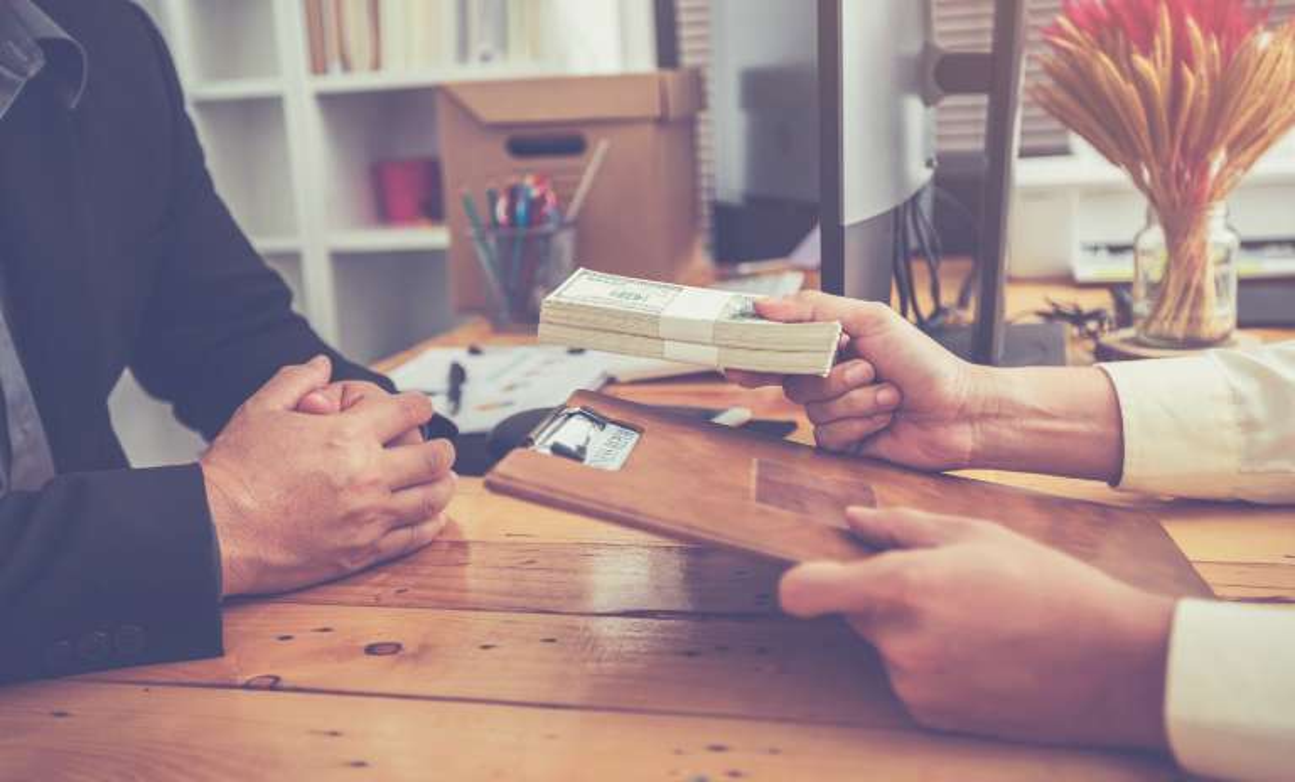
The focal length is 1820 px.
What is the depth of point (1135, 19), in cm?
158.7
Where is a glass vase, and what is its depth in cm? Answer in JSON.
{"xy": [1186, 278], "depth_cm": 164.5}
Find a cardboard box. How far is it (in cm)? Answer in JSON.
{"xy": [562, 149], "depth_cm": 217.5}
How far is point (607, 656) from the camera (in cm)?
118.4
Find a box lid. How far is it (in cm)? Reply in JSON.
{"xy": [580, 96], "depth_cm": 211.5}
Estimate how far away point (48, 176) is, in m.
1.54
